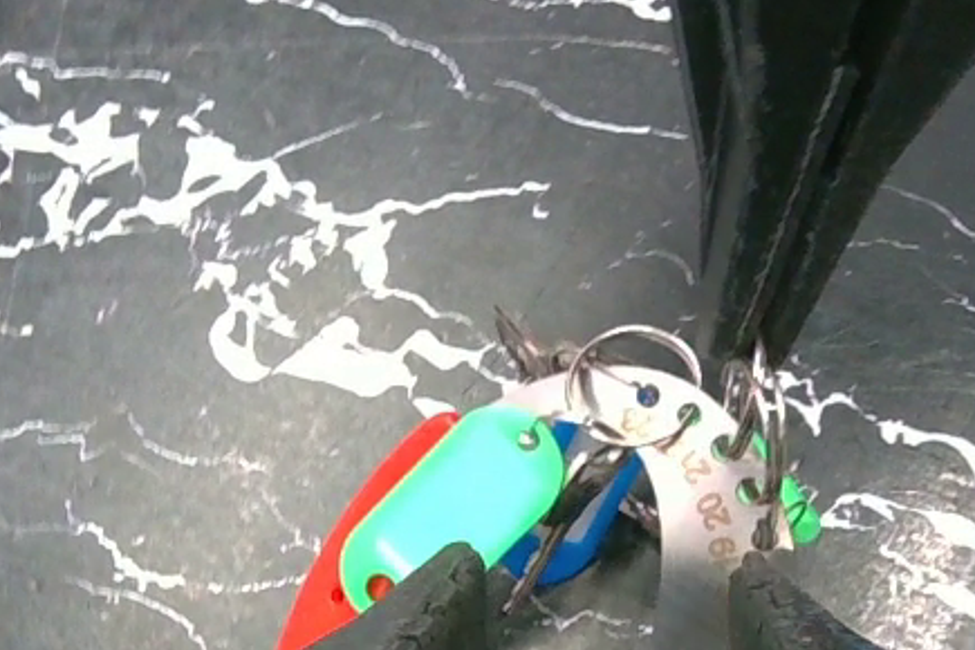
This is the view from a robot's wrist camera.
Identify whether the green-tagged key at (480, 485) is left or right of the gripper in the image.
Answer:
left
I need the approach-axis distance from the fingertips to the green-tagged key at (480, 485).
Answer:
~1.9 cm
